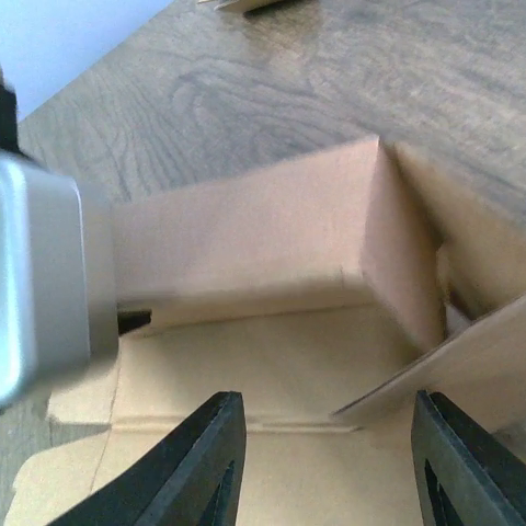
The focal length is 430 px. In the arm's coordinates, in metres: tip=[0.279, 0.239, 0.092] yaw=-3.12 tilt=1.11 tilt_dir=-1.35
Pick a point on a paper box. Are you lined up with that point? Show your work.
Paper box: pixel (302, 258)
Where the gripper would land, going straight down: (409, 478)
Offset right in the picture ≈ 0.004 m
Offset up in the picture ≈ 0.026 m
Picture right, in the arm's axes = (cos(yaw), sin(yaw)) = (cos(-3.12), sin(-3.12)) = (-1.000, -0.022)
Picture up, in the arm's axes = (-sin(yaw), cos(yaw)) = (0.022, -1.000)
Move = offset right · picture right + offset up · picture up = 0.004 · (-1.000, -0.022) + 0.026 · (0.022, -1.000) = (-0.003, -0.026) m
Goal = tip + move = (0.279, 0.239) + (-0.003, -0.026) = (0.276, 0.213) m
Length of the move = √((-0.003)² + (-0.026)²) = 0.026 m
Lined up (within 0.02 m)? 0.026 ≥ 0.02, so no
